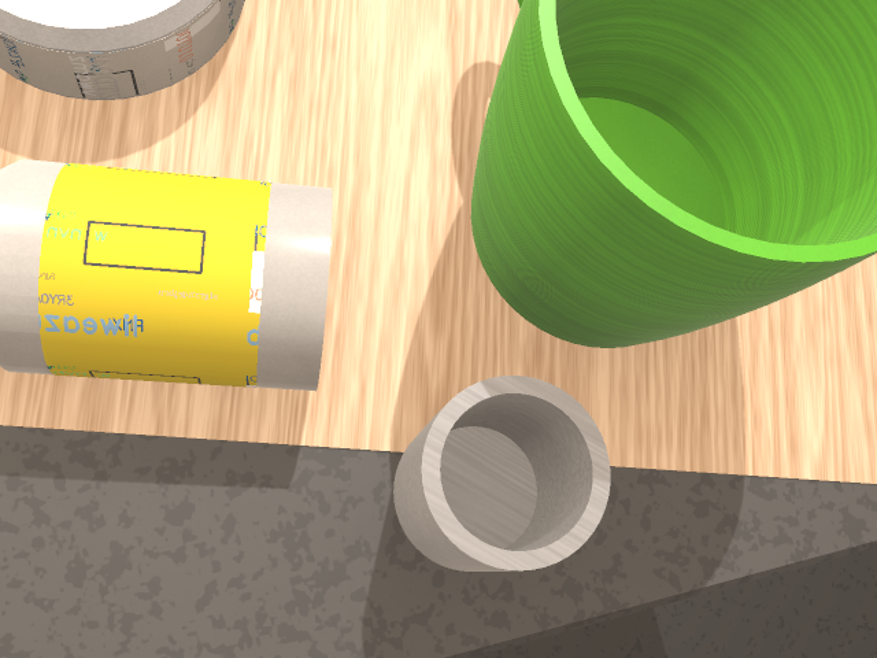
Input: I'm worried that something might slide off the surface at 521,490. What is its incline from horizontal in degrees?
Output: 0
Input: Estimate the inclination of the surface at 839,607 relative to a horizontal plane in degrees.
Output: 0
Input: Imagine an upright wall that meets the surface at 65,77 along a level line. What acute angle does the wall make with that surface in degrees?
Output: 0
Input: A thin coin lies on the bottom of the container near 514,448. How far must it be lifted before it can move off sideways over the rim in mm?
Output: 47
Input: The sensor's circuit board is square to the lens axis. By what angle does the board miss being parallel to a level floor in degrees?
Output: 17
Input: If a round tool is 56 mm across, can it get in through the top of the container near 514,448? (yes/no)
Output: No.
